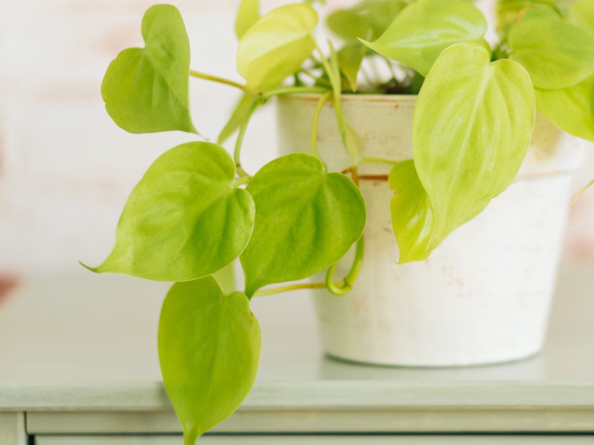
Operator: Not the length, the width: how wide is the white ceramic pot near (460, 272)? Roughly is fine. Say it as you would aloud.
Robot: sixteen centimetres
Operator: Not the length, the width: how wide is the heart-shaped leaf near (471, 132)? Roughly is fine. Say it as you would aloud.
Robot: five centimetres
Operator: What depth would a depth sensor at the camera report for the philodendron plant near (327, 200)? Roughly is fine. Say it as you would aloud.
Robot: sixty-five centimetres
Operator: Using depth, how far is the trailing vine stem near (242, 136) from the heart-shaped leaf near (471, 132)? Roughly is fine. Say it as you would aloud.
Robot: twelve centimetres
